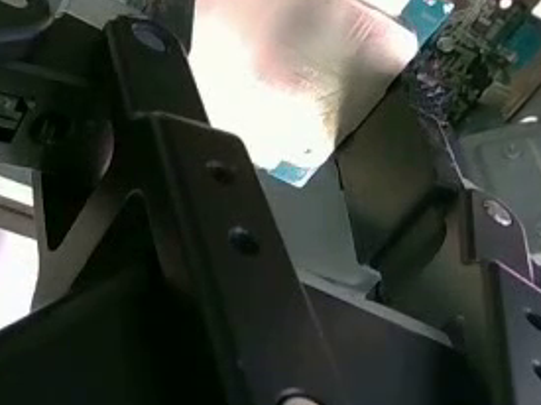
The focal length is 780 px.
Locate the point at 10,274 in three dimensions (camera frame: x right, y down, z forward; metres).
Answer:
(-0.138, 0.038, 0.414)

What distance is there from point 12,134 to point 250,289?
50mm

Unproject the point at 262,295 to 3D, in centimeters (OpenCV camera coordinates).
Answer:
(-0.1, 0.8, 7.4)

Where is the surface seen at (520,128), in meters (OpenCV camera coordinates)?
(0.106, -0.032, 0.336)

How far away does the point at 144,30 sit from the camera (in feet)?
0.364

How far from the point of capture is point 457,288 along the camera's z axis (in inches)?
4.17

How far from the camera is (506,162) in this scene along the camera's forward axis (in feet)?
1.064

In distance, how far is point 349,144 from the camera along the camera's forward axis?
15.4 centimetres

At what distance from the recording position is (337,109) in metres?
0.151

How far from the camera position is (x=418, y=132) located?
13.7 cm

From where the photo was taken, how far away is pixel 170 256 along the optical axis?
7.8cm

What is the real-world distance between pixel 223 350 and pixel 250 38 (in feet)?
0.284

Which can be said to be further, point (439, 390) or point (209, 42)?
point (209, 42)

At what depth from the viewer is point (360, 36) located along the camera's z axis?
0.144 metres

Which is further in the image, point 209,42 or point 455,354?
point 209,42

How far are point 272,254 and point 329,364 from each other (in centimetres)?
1.3

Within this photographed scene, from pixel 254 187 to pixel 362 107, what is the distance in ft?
0.223

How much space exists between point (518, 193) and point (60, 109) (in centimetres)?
24.0

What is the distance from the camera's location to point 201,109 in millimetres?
100

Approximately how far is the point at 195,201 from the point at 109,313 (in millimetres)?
14

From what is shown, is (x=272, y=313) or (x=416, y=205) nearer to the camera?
(x=272, y=313)
